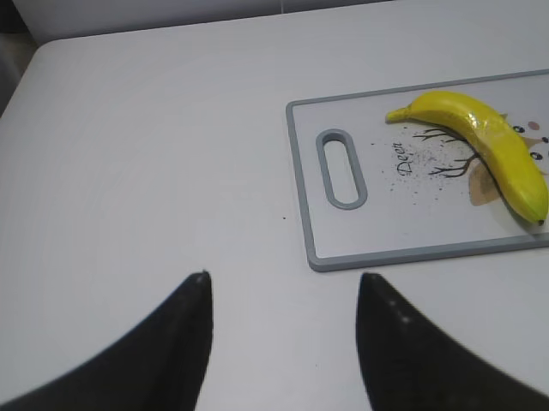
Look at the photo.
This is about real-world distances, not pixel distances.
- how far between the point at (x=268, y=371) and the point at (x=359, y=169)
Reply in plain English.
- Straight line: 21.4 centimeters.
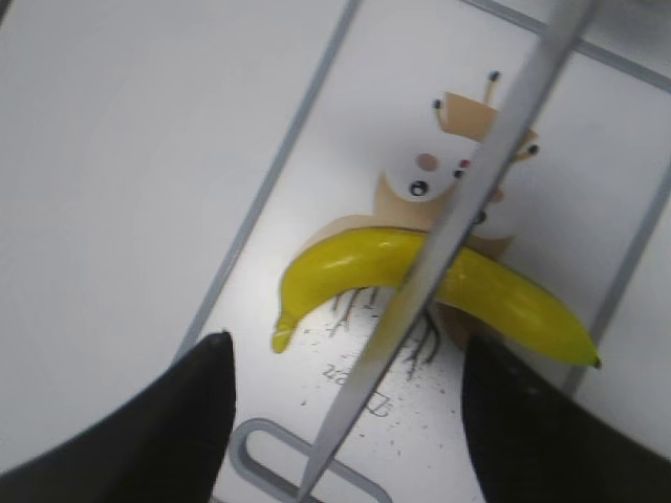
- how far between the point at (x=598, y=438) and the point at (x=132, y=299)
Reply in plain English.
- Straight line: 31.5 centimeters.
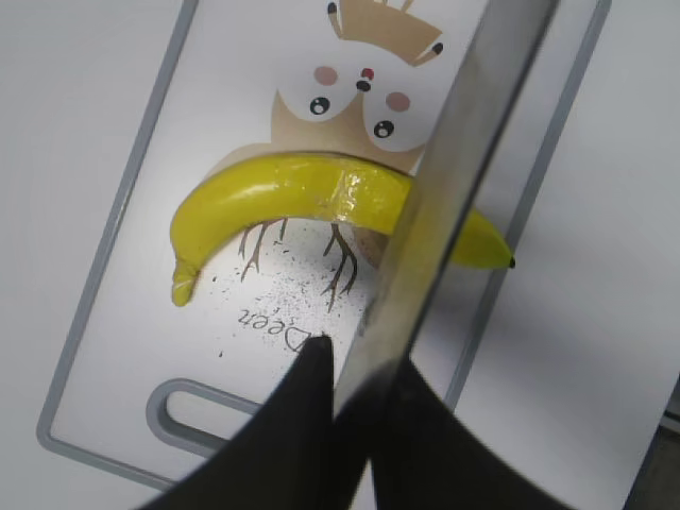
- how far between the point at (x=114, y=402) and the point at (x=61, y=486)
Reply in plain English.
- Straight line: 6.4 centimeters.
